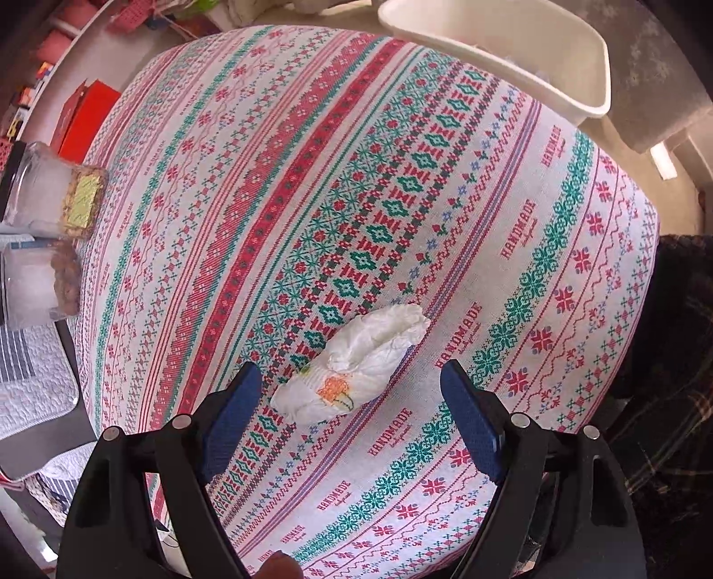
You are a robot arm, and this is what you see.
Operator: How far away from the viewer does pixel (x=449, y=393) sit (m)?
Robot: 0.104
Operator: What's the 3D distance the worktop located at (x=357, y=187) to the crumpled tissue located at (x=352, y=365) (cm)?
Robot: 10.3
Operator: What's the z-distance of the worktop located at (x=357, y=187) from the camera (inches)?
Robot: 6.2
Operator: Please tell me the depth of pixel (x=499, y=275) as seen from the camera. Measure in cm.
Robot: 13.8
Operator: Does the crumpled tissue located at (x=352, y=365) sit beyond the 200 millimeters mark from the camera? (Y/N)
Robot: N
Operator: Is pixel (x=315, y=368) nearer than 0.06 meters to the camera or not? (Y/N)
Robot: N
